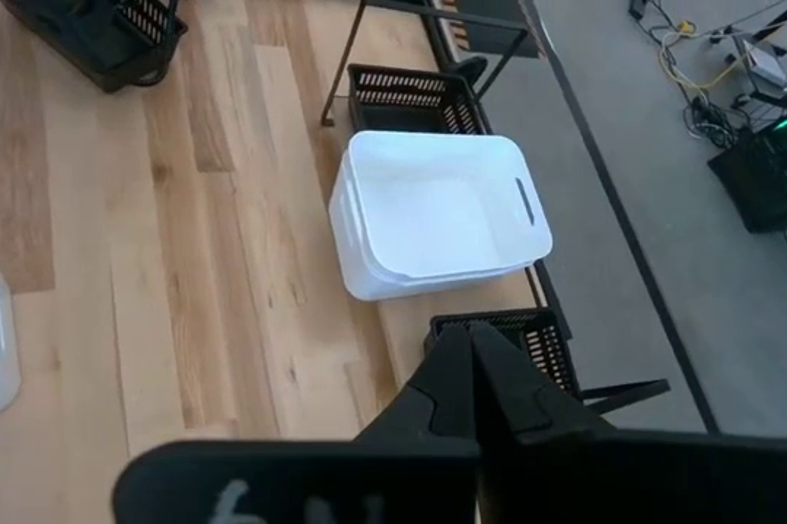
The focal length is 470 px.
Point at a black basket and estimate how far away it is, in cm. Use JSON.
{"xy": [402, 99], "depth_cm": 59.5}
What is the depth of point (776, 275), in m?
2.40
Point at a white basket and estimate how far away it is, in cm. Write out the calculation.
Location: (439, 220)
Edge pixels: (331, 221), (535, 190)
Span in pixels = √((535 - 331)² + (221 - 190)²) = 206 px
Actual span ≈ 21.5 cm
Distance from the camera = focal length × actual span / span in pixels = 470 × 21.5 / 206 = 49.1 cm
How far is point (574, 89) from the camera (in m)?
2.33
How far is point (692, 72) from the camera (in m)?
2.87
